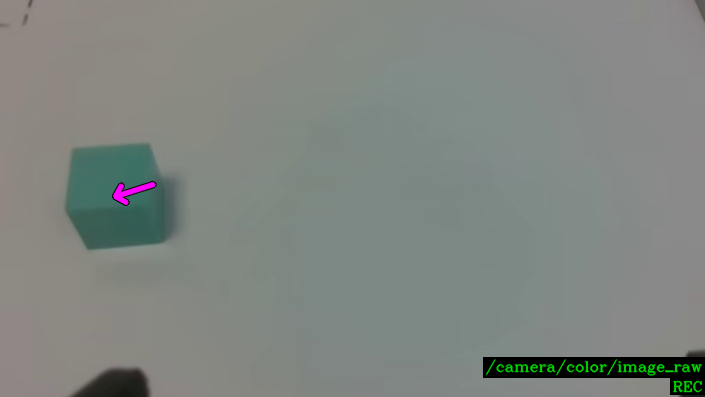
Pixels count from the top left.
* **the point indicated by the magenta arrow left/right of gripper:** left
